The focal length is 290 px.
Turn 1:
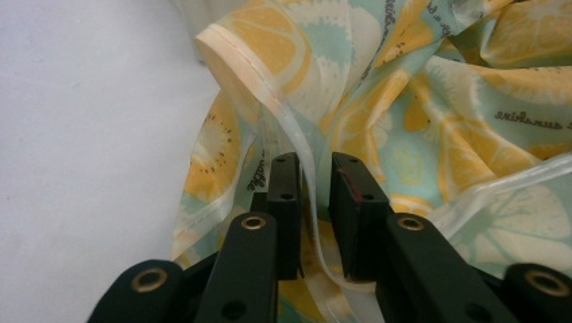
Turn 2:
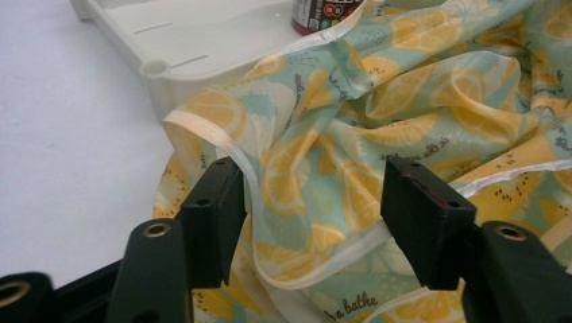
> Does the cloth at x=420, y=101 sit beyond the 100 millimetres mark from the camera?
yes
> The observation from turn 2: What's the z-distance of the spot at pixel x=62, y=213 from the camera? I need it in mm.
145
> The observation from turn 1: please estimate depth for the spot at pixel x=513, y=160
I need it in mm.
98
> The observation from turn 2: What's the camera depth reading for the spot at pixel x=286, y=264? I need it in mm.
104
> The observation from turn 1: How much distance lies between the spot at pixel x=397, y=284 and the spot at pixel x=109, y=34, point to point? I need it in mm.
191
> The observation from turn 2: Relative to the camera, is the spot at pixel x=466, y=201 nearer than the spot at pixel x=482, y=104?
yes
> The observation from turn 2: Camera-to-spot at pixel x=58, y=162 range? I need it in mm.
163
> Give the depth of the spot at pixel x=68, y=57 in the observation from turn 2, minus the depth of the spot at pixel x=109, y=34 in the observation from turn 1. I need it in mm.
57
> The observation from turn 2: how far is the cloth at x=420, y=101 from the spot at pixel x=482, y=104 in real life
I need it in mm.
30
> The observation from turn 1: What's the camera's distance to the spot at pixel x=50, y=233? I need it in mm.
104
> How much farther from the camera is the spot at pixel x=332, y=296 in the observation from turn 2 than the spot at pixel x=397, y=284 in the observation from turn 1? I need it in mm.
48
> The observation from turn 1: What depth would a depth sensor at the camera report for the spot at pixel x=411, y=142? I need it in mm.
104
